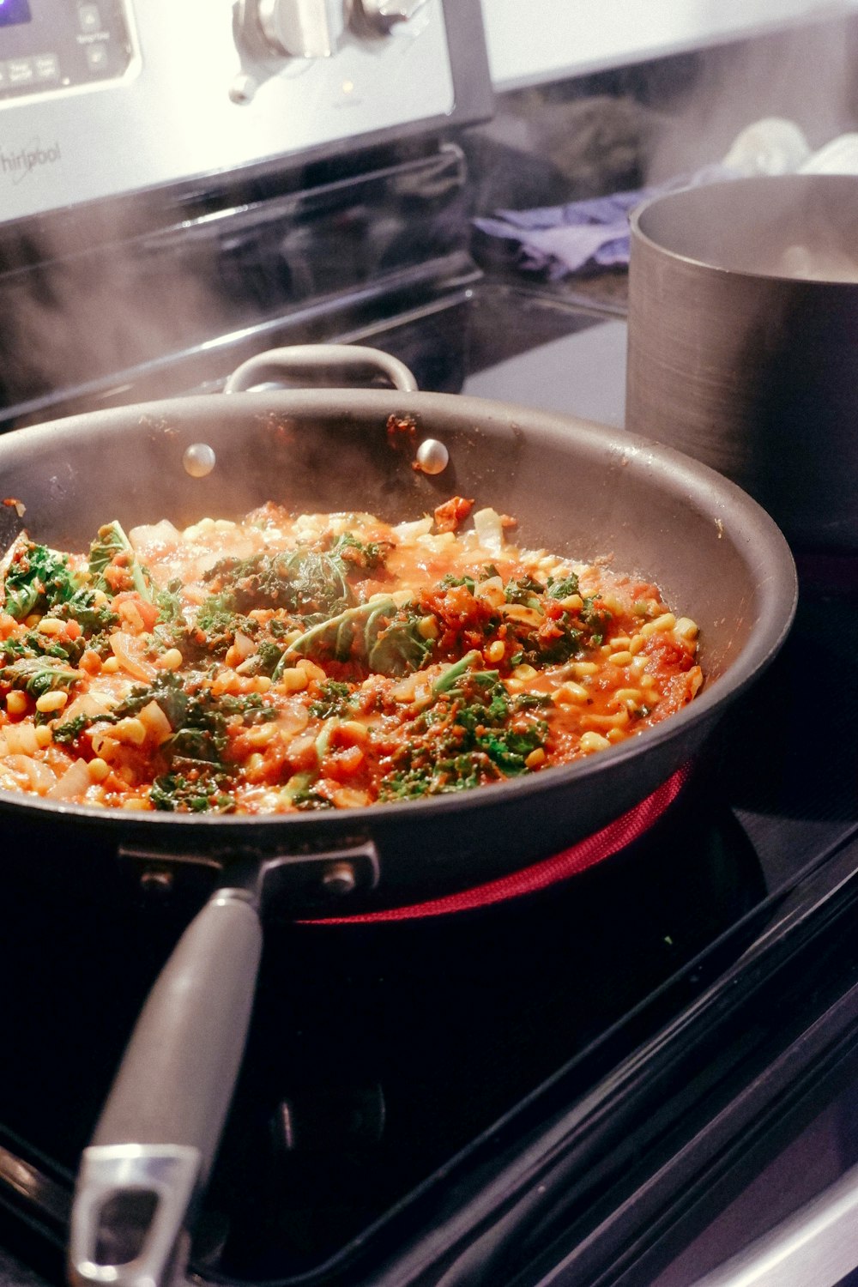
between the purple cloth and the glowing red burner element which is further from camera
The purple cloth.

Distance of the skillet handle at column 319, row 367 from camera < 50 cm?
No.

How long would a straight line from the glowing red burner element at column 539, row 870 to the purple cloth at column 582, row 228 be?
59.8 cm.

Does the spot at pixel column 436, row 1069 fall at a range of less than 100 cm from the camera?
Yes.

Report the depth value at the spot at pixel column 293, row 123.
86.7 cm.

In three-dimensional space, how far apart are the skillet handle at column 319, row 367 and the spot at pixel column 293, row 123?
14.0 cm.

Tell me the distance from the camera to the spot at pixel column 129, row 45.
79.2 cm.

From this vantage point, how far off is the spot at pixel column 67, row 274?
83.0 cm.

